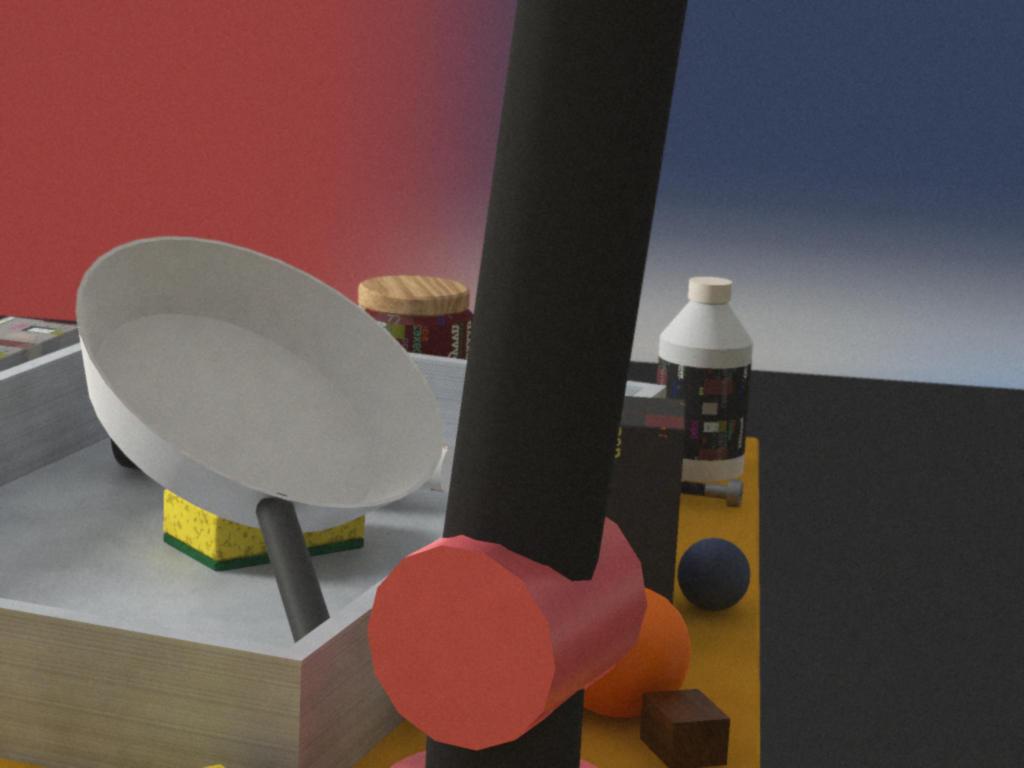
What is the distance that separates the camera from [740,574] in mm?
1335

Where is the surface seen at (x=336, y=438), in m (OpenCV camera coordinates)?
(-0.109, 0.034, 1.438)

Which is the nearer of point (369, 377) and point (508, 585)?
point (508, 585)

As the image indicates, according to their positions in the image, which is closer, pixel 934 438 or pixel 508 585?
pixel 508 585

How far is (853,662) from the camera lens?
12.458ft

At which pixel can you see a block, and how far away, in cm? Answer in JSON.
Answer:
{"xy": [684, 729], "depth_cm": 111.5}

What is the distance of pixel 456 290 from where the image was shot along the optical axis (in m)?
1.682

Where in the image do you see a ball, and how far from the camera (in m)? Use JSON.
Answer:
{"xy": [713, 574], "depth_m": 1.329}

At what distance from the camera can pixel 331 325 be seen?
4.877 ft

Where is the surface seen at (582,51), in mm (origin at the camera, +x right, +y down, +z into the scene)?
(27, -127, 881)

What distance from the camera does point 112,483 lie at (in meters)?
1.535

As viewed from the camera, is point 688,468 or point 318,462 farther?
point 688,468

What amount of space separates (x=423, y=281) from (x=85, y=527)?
0.375m

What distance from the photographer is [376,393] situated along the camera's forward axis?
1469 mm

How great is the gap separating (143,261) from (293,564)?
0.280 meters

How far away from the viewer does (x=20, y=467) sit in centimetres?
153.6

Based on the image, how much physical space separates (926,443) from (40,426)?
388.8 centimetres

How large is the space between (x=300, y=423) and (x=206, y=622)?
19.0 centimetres

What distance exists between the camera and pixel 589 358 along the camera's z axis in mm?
918
